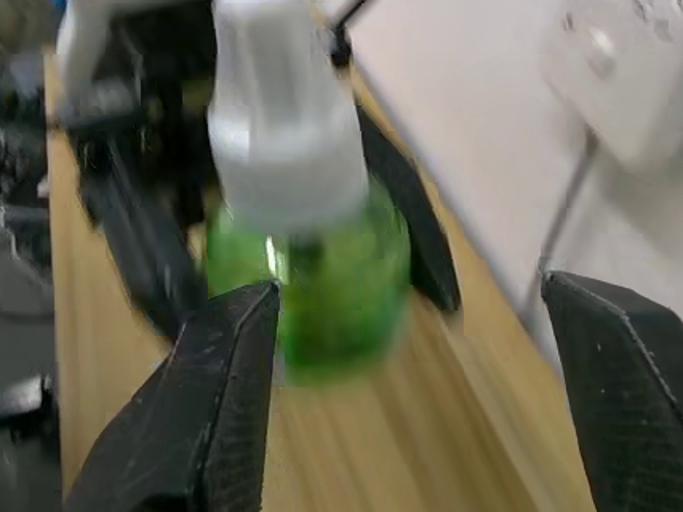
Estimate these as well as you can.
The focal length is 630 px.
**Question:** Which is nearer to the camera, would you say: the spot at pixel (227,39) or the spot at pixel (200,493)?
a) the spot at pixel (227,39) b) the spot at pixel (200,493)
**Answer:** b

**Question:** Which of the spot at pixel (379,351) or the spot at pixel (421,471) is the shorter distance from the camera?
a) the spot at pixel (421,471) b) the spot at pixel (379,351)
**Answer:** b

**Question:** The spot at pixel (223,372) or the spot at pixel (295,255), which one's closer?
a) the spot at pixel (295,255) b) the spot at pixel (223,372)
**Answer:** b

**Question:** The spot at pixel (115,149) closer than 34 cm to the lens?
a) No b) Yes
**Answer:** b

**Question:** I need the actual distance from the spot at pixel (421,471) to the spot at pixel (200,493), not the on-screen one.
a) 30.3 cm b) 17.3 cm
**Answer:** a

